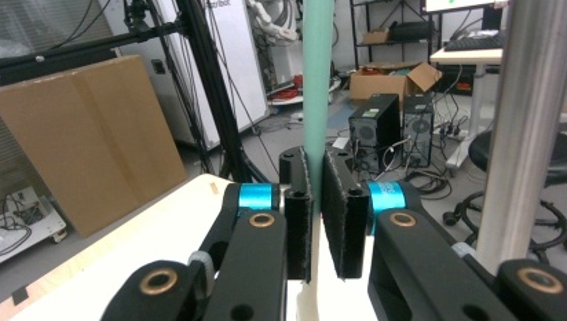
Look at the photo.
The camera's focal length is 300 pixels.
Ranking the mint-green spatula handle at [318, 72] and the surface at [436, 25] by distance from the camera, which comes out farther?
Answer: surface at [436, 25]
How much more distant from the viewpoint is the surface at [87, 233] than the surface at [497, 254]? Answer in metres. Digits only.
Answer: 1.65
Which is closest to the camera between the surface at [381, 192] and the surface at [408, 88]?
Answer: surface at [381, 192]
